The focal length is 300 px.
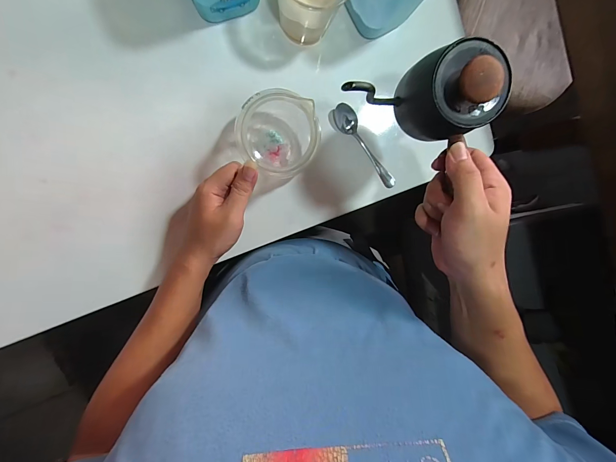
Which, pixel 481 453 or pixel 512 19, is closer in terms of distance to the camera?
pixel 481 453

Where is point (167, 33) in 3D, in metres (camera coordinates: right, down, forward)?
(-0.185, -0.261, 0.400)

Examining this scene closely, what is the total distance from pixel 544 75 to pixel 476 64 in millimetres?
596

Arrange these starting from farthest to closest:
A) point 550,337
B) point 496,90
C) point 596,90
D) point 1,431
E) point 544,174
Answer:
point 1,431 → point 544,174 → point 550,337 → point 596,90 → point 496,90

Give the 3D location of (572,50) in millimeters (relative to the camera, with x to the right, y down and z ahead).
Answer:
(318, -218, 366)

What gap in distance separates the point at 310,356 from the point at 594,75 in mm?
443

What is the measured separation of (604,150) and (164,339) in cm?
55.5

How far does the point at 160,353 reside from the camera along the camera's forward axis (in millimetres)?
309

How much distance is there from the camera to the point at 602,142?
1.211 feet

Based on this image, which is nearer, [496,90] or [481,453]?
[481,453]

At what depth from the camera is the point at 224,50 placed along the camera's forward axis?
40.5 cm

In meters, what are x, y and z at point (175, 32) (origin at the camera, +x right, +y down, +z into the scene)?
(-0.175, -0.262, 0.401)

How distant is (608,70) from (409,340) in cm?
37.1

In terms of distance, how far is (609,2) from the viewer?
1.018ft

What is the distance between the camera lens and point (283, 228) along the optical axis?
1.441 ft

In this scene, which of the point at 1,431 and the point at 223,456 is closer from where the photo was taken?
the point at 223,456

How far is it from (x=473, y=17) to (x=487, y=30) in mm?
39

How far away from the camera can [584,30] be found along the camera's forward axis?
0.34 metres

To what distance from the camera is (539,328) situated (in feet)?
2.08

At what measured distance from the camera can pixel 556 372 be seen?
2.091 feet

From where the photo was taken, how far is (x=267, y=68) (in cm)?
40.9

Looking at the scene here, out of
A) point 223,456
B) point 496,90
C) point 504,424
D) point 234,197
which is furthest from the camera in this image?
point 234,197

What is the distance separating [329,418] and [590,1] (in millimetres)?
487
